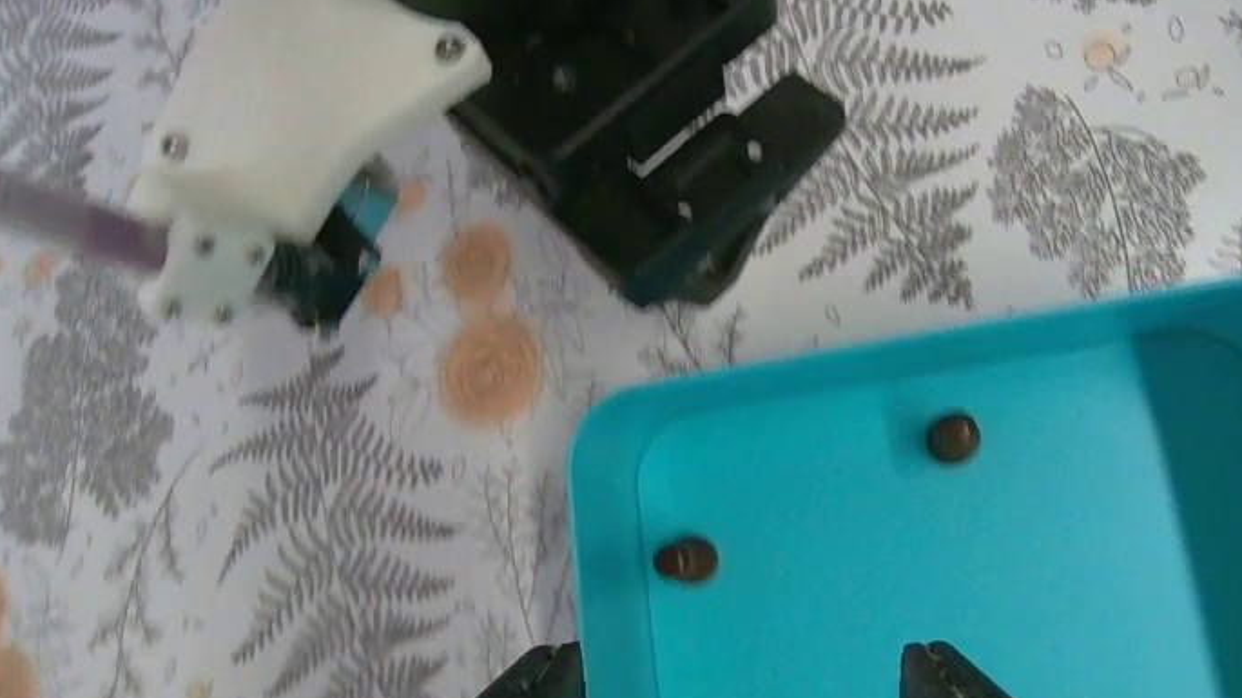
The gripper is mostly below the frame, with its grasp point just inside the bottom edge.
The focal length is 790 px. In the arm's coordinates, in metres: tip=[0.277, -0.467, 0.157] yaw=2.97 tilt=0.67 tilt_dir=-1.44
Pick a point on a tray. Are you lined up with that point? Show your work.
Tray: pixel (1172, 561)
Where the gripper would land if it went straight down: (852, 614)
Offset right in the picture ≈ 0.088 m
Offset up in the picture ≈ 0.015 m
Picture right, in the arm's axes = (cos(yaw), sin(yaw)) = (cos(2.97), sin(2.97)) = (-0.985, 0.171)
Picture up, in the arm's axes = (-sin(yaw), cos(yaw)) = (-0.171, -0.985)
Move = offset right × picture right + offset up × picture up = 0.088 × (-0.985, 0.171) + 0.015 × (-0.171, -0.985) = (-0.089, 0.000) m
New position = tip + move = (0.277, -0.467) + (-0.089, 0.000) = (0.188, -0.467) m
Length of the move = √((-0.089)² + 0.000²) = 0.089 m
Lined up (within 0.02 m)? 0.089 ≥ 0.02, so no
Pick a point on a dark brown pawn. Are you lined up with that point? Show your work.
Dark brown pawn: pixel (686, 559)
Where the gripper would land if it went straight down: (852, 614)
Offset right in the picture ≈ -0.048 m
Offset up in the picture ≈ 0.017 m
Picture right, in the arm's axes = (cos(yaw), sin(yaw)) = (cos(2.97), sin(2.97)) = (-0.985, 0.171)
Picture up, in the arm's axes = (-sin(yaw), cos(yaw)) = (-0.171, -0.985)
Move = offset right × picture right + offset up × picture up = -0.048 × (-0.985, 0.171) + 0.017 × (-0.171, -0.985) = (0.044, -0.025) m
New position = tip + move = (0.277, -0.467) + (0.044, -0.025) = (0.321, -0.492) m
Length of the move = √(0.044² + (-0.025)²) = 0.051 m
Lined up (within 0.02 m)? 0.051 ≥ 0.02, so no
